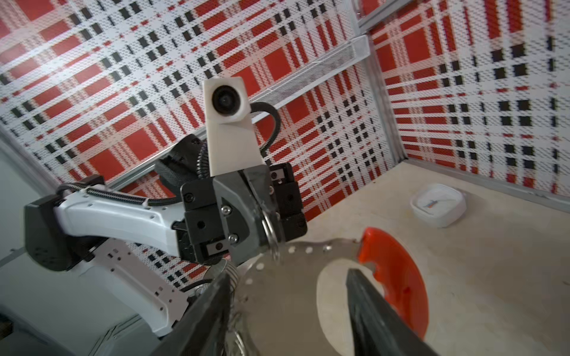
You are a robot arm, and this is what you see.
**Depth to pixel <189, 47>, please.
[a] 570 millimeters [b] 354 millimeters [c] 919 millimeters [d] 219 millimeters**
a

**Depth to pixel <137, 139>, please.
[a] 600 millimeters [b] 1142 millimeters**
a

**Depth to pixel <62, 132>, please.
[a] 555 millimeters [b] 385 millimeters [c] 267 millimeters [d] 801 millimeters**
a

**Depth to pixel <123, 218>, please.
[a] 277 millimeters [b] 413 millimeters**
a

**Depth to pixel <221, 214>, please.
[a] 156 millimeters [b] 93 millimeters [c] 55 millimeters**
a

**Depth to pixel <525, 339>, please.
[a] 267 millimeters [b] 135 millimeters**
a

